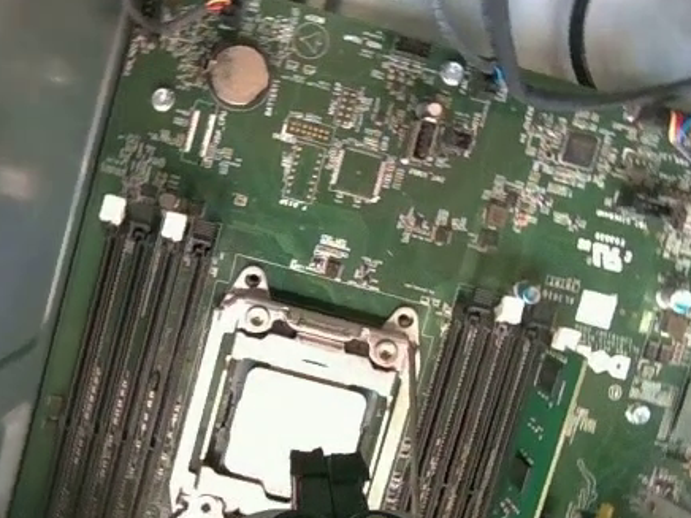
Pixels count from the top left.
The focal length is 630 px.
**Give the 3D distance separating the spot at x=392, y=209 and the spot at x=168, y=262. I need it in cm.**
8.2 cm

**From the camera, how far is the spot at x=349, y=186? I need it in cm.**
22.5 cm

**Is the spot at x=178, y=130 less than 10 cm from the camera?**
nope

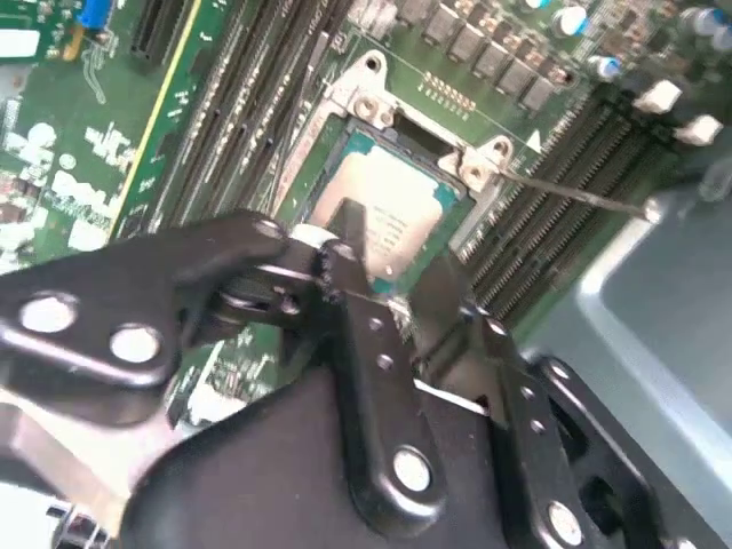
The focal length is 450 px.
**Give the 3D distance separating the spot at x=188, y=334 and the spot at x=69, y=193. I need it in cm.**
12.8 cm

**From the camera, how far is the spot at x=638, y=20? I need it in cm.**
15.4 cm

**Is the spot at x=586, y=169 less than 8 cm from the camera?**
nope

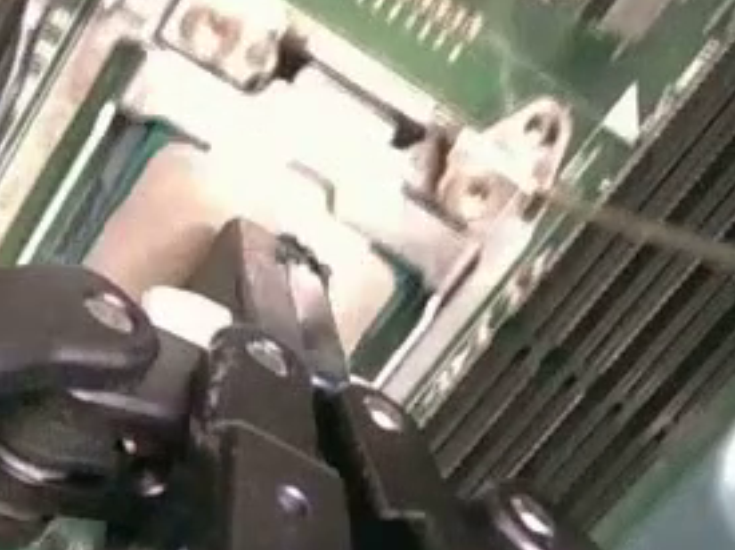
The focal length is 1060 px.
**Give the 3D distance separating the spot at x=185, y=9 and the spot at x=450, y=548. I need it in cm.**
8.7 cm

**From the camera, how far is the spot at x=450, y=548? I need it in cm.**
10.1 cm

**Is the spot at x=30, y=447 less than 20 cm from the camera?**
yep

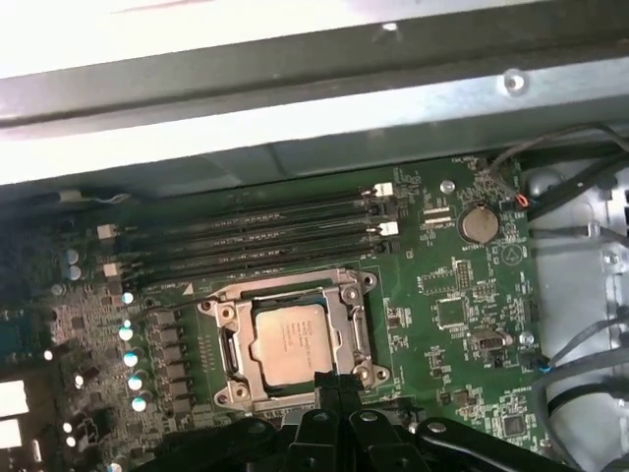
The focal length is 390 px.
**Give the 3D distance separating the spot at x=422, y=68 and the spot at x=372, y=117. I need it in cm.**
1.3 cm

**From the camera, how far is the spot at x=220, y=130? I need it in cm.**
7.3 cm

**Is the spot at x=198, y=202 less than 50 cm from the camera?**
yep

